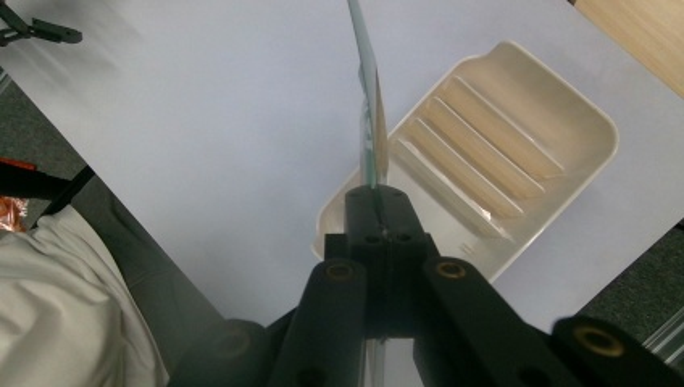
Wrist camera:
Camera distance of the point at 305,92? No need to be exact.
~15 in
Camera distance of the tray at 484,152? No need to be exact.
~13 in
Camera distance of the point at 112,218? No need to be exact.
~22 in
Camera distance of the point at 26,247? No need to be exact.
~21 in
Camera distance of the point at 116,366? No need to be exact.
~20 in
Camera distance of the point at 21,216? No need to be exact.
~50 in
